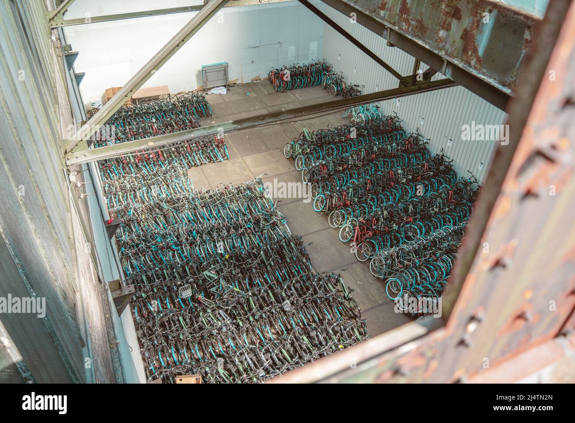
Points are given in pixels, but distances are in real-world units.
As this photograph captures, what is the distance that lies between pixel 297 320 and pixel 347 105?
492cm

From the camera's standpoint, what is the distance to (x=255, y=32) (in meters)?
20.0

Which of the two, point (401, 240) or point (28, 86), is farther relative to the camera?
point (401, 240)

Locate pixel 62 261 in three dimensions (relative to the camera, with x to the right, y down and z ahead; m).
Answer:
(-1.79, 0.40, 3.33)

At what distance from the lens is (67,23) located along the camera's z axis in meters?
10.5

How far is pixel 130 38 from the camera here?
17.9 m

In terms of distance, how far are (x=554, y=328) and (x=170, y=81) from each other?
67.1ft

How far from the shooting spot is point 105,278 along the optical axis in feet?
22.8

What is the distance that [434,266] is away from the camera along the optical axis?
10.5 m

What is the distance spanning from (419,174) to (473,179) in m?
1.69

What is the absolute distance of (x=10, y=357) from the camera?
5.60 ft

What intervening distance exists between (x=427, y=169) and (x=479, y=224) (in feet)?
44.8

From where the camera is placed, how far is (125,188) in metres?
13.1

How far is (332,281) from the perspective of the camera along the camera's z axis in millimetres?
10469

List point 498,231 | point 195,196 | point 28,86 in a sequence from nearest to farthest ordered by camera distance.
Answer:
1. point 498,231
2. point 28,86
3. point 195,196

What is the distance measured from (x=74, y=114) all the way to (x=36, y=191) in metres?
8.57

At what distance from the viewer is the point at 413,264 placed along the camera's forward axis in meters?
10.6

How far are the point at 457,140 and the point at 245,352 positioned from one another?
9804 mm

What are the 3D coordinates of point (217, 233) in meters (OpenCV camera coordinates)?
(-1.91, 0.60, 11.42)

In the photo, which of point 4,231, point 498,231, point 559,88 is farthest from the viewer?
point 4,231

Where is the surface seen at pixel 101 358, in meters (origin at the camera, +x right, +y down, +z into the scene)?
(-1.71, 1.35, 3.85)

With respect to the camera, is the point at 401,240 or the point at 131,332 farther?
the point at 401,240

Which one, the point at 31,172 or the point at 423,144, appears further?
the point at 423,144
